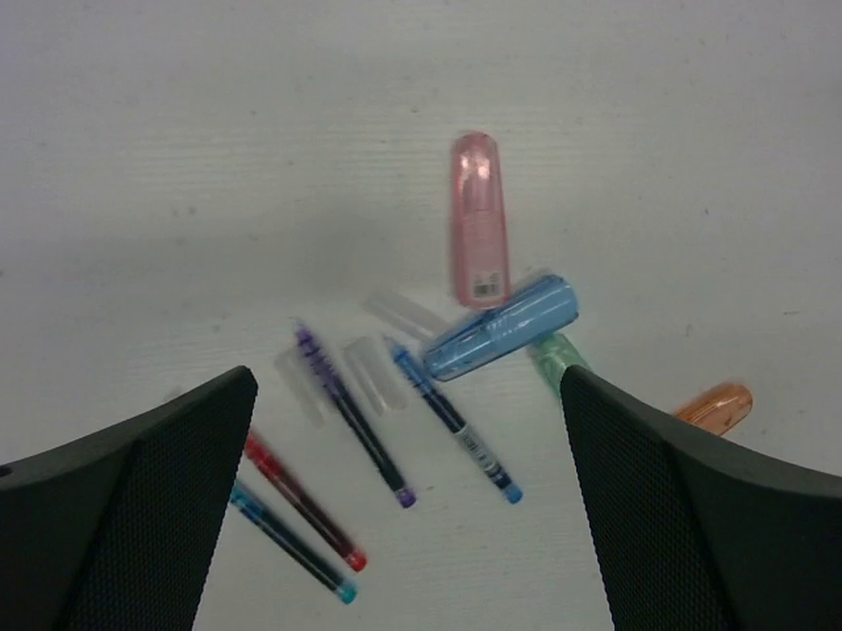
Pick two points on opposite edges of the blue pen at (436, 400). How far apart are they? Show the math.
Physical size ~ 12.2 cm
Edge pixels: (384, 337), (519, 500)
Apparent size = sqrt((519 - 384)**2 + (500 - 337)**2) = 212 px
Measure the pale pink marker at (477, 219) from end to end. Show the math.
Physical size ~ 8.7 cm
Edge pixels: (472, 133), (483, 307)
Apparent size = sqrt((483 - 472)**2 + (307 - 133)**2) = 174 px
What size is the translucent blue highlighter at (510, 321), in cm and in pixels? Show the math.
Physical size ~ 8.5 cm
Edge pixels: (425, 364), (572, 291)
Apparent size = sqrt((572 - 425)**2 + (364 - 291)**2) = 164 px
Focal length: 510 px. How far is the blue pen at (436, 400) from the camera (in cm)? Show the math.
Distance from the camera = focal length * physical size / apparent size = 510 * 12.2 / 212 = 29.3 cm
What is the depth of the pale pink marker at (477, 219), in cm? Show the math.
Distance from the camera = focal length * physical size / apparent size = 510 * 8.7 / 174 = 25.5 cm
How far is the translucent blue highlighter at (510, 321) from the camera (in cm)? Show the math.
Distance from the camera = focal length * physical size / apparent size = 510 * 8.5 / 164 = 26.4 cm
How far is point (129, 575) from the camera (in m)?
0.09
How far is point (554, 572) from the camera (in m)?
0.31
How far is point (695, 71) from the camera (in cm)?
26.0
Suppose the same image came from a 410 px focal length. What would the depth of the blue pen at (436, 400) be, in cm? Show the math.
Distance from the camera = focal length * physical size / apparent size = 410 * 12.2 / 212 = 23.6 cm
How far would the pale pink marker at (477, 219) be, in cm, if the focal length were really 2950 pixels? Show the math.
Distance from the camera = focal length * physical size / apparent size = 2950 * 8.7 / 174 = 147.5 cm
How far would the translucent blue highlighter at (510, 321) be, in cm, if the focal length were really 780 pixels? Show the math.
Distance from the camera = focal length * physical size / apparent size = 780 * 8.5 / 164 = 40.4 cm
